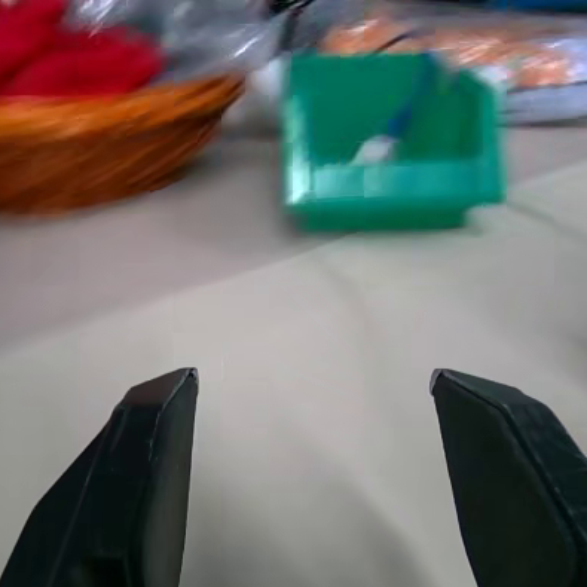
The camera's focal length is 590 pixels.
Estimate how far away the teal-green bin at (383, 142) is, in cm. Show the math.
Actual size ≈ 12.0 cm
Edge pixels: (284, 142), (498, 142)
Size in the image = 498 − 284 = 214 px
Depth = focal length × actual size ÷ size in the image = 590 × 12.0 ÷ 214 = 33.1 cm
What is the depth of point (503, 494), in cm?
7.5
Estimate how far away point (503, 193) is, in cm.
32.0
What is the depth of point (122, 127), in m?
0.347
